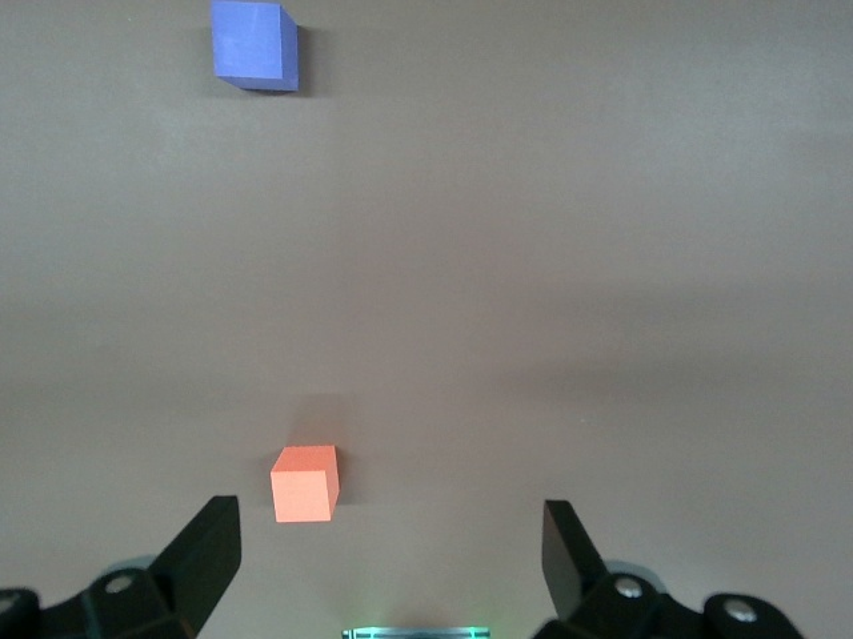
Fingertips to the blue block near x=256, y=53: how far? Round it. approx. 17 in
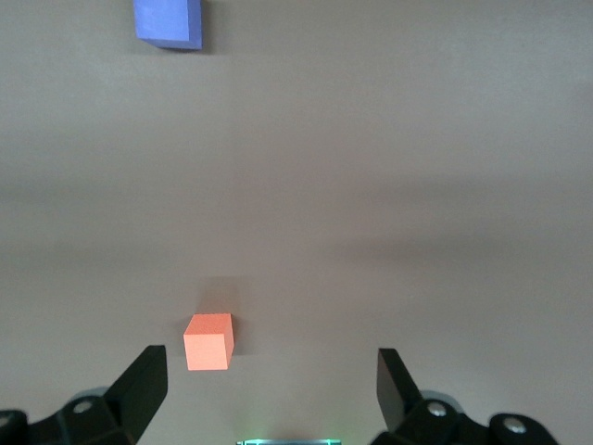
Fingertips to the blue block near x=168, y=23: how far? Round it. approx. 15 in
